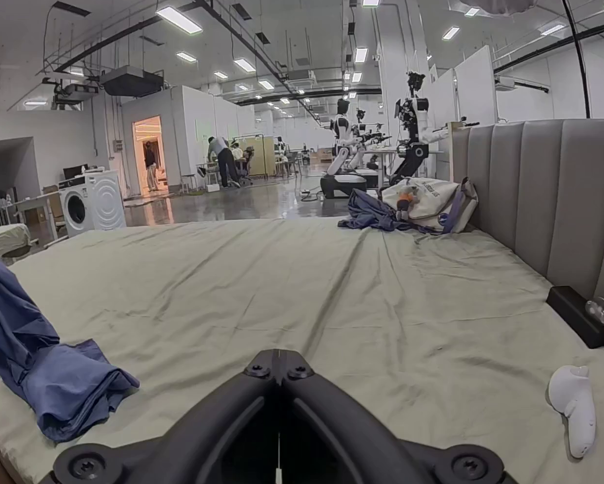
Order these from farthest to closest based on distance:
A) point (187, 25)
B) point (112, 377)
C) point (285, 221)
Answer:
point (187, 25)
point (285, 221)
point (112, 377)

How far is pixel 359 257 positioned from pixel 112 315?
595 mm

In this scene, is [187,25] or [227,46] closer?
[187,25]

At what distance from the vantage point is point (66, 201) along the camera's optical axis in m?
2.48

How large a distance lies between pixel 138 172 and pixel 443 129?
7.45 metres

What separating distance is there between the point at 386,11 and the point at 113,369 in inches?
289.71

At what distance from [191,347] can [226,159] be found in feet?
22.47

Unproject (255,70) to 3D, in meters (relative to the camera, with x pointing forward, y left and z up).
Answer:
(7.071, 1.284, 5.032)

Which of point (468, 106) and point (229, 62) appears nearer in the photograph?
point (468, 106)

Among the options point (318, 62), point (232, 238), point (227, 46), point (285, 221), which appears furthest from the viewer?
point (318, 62)

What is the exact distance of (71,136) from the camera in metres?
5.51

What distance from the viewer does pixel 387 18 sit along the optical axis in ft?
15.75

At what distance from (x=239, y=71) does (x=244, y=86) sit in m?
0.49

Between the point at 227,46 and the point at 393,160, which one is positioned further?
the point at 227,46

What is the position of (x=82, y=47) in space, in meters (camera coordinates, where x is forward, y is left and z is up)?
(4.270, 5.362, 4.927)

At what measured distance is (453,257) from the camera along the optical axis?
0.65 m

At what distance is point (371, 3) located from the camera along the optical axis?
3590 millimetres

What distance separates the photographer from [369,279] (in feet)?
1.93

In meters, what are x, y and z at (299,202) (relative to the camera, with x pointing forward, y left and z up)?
(4.390, 0.032, 0.629)

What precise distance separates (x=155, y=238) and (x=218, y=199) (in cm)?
457.3

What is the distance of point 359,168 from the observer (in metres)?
5.09

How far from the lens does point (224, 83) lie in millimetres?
7160

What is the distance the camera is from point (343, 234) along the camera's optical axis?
90.9cm
